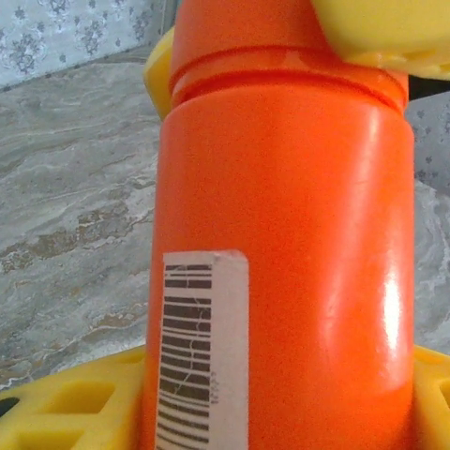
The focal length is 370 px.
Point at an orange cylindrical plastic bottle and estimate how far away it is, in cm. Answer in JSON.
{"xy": [286, 163], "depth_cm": 5.5}
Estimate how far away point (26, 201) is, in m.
0.343
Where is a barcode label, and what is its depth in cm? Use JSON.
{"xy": [202, 393], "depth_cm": 5.6}
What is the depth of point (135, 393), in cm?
6.8
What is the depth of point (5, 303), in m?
0.273
